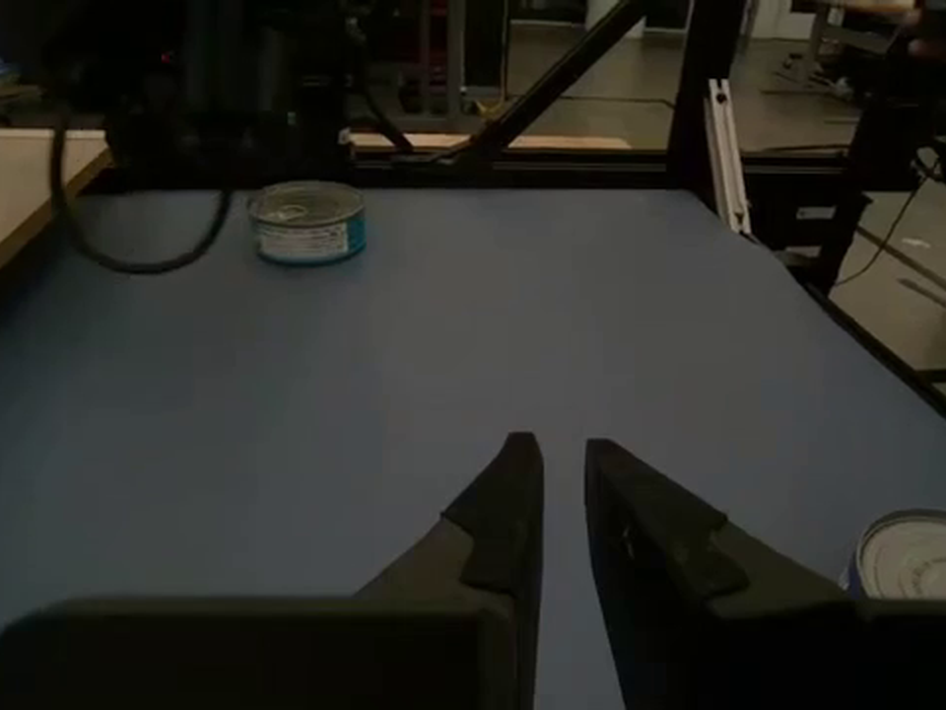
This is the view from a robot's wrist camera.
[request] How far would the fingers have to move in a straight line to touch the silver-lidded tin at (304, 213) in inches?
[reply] 15.8 in.
